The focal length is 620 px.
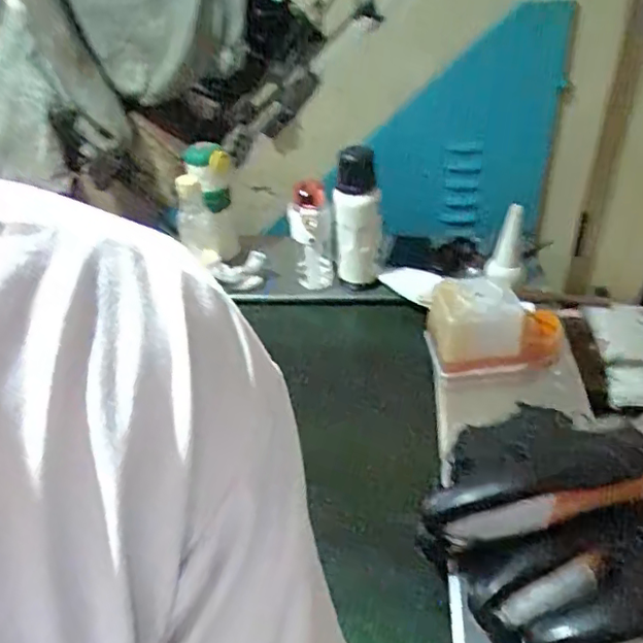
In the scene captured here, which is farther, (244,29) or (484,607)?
(244,29)

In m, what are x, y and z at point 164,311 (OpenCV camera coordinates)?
(-0.053, -0.003, 0.207)

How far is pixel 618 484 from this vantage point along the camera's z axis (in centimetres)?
62.0

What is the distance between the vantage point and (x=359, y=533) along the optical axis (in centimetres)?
68.3

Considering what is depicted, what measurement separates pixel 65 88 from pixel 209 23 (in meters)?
0.377

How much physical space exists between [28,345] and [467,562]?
56.2 cm

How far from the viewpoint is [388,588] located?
0.657m

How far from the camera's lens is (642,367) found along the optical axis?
3.865ft

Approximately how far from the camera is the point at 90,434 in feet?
0.633

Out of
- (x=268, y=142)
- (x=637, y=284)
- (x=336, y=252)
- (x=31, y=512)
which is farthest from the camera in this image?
(x=637, y=284)

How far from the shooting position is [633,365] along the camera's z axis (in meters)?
1.204

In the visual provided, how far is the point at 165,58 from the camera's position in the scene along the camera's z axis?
137.7cm

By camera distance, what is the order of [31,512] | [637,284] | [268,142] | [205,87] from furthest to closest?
1. [637,284]
2. [205,87]
3. [268,142]
4. [31,512]

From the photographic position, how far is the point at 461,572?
63.8 cm

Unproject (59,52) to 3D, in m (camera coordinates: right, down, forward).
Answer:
(-0.586, -0.602, 1.383)

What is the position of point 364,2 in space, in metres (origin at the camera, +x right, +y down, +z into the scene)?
(0.089, -0.665, 1.290)

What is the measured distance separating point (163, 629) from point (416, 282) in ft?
2.874

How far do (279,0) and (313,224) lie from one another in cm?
71.5

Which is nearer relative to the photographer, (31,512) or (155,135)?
(31,512)

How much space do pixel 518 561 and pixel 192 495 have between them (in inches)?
20.28

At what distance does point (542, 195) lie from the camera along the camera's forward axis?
3.704ft

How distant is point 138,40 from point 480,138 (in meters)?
0.780

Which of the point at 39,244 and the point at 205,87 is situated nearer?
the point at 39,244
